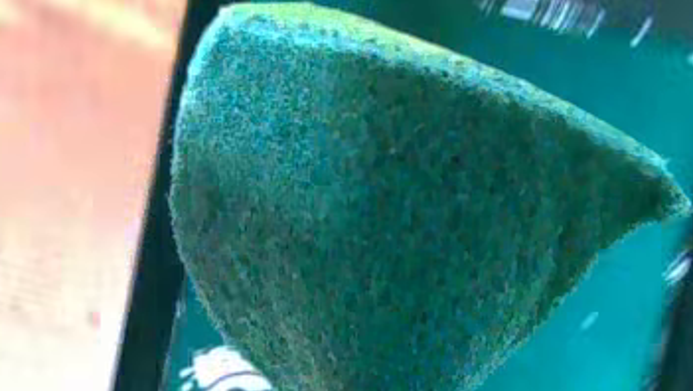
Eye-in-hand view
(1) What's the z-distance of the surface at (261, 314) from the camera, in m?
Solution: 0.087 m
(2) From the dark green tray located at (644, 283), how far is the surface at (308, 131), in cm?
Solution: 18.6 cm
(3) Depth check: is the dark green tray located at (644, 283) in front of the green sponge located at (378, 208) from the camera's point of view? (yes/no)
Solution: No
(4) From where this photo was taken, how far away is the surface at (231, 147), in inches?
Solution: 3.5 in
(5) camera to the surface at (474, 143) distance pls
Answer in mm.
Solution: 78 mm
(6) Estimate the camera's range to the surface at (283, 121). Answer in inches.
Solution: 3.3 in
